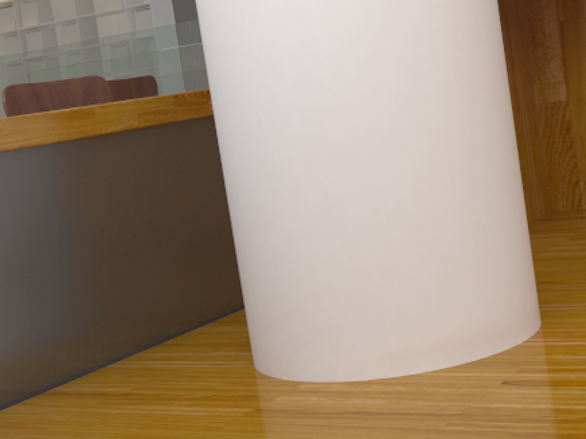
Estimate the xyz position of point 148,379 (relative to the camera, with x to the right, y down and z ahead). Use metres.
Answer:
(-0.21, 0.23, 1.78)

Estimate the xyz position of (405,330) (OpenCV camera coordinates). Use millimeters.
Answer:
(147, 145, 1553)

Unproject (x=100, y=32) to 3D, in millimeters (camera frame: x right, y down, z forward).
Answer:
(-2840, -2763, 17766)

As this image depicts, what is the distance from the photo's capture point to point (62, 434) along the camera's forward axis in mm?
1553

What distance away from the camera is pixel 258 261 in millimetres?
1639

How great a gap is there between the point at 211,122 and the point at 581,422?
111 centimetres

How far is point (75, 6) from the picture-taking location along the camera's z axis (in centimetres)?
1301

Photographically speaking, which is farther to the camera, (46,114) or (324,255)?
(46,114)

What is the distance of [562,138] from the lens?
2.79m

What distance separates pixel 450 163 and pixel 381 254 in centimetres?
15

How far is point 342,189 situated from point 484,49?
28 centimetres

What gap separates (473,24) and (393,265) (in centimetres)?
34

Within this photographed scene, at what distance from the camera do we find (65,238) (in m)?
1.87

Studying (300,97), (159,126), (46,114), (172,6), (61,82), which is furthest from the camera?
(172,6)

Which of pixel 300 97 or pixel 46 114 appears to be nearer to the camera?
pixel 300 97

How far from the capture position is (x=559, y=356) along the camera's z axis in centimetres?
153

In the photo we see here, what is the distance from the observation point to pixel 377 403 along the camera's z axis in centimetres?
145

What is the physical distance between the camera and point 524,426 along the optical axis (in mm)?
1273

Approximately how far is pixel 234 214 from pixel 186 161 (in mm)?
461

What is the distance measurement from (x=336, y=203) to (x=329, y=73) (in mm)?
168

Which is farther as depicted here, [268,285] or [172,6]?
[172,6]

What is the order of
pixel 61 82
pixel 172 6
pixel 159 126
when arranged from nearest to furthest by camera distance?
pixel 159 126 < pixel 61 82 < pixel 172 6

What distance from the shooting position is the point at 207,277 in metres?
2.15
